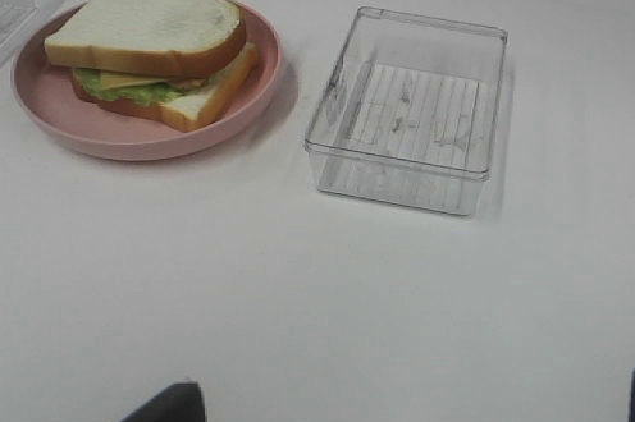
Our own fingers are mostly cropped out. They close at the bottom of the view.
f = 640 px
For alignment with the sandwich seen at (167, 56), the direction of travel is left.
In the wrist camera frame, the gripper points at the sandwich seen at (167, 56) by going up.
Along where the gripper points, the separation between its tips and the sandwich seen at (167, 56) is 40.5 cm.
